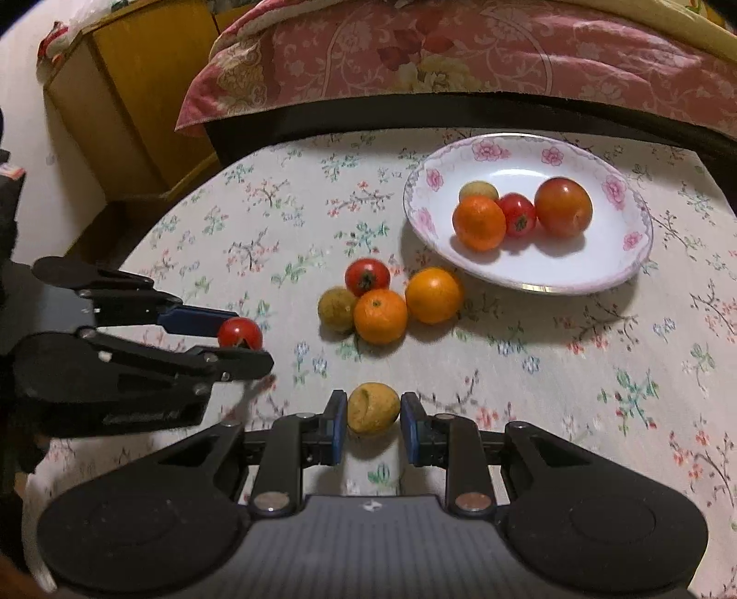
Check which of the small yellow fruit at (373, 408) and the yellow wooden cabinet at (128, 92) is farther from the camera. The yellow wooden cabinet.
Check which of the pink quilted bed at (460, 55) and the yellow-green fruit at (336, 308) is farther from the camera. The pink quilted bed.
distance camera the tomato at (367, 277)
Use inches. 8.1 in.
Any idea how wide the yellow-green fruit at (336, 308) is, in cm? 2.2 cm.
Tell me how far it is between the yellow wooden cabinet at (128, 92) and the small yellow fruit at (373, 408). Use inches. 33.7 in.
